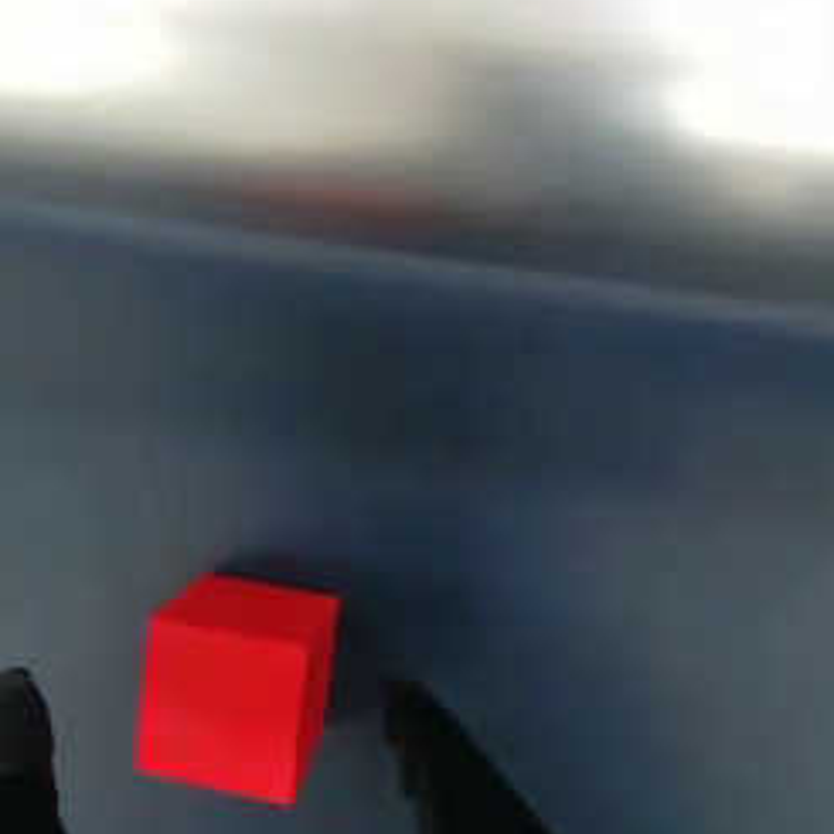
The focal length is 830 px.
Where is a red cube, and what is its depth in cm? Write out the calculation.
Position in the image: (233, 702)
Endpoints: (216, 786), (252, 582)
Span in the image = √((252 − 216)² + (786 − 582)²) = 207 px
True span ≈ 3.3 cm
Distance from the camera = focal length × true span ÷ span in the image = 830 × 3.3 ÷ 207 = 13.2 cm
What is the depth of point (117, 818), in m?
0.166
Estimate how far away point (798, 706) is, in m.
0.139
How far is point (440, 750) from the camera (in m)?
0.116
